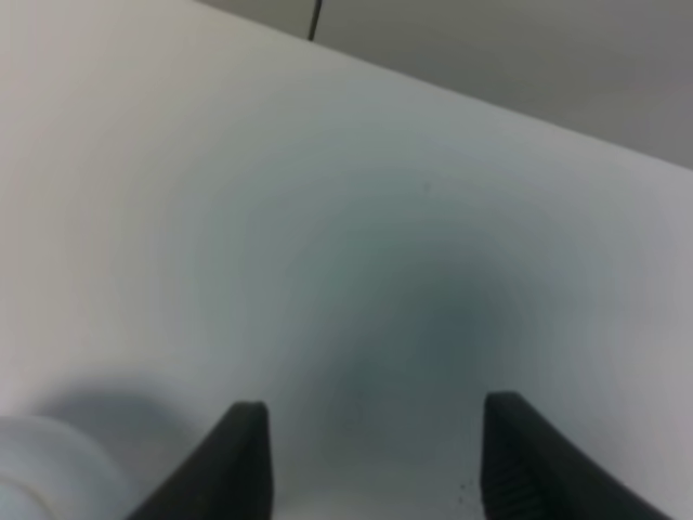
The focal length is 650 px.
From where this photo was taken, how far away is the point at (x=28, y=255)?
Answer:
The point at (x=28, y=255) appears at a camera distance of 22.8 cm.
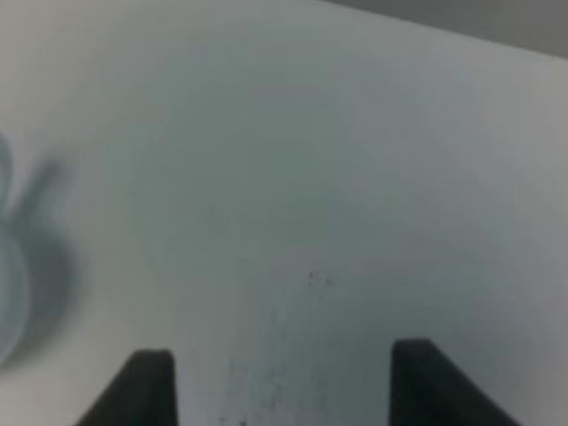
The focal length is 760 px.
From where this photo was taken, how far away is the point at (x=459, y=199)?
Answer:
The point at (x=459, y=199) appears at a camera distance of 39.1 cm.
